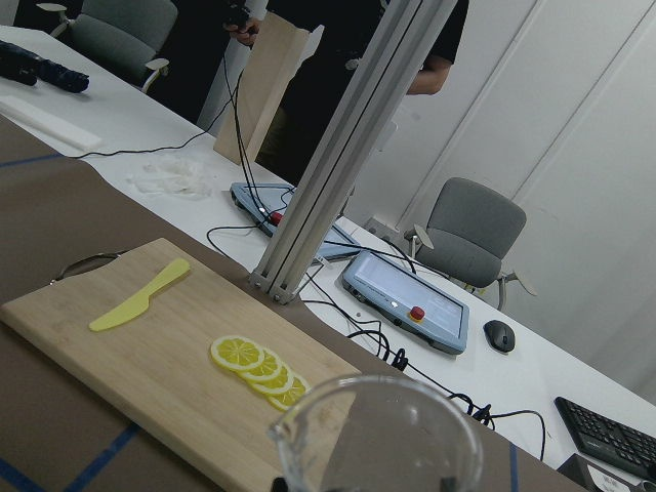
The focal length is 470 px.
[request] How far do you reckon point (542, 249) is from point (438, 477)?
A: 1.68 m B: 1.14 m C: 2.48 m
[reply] C
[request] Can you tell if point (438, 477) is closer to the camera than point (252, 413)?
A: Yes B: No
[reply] A
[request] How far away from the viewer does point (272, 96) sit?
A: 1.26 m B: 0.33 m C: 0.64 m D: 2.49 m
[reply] A
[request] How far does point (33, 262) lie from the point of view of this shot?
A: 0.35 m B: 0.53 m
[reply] B
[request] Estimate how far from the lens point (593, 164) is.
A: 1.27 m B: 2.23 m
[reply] B
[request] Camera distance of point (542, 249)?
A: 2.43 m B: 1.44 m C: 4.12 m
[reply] A
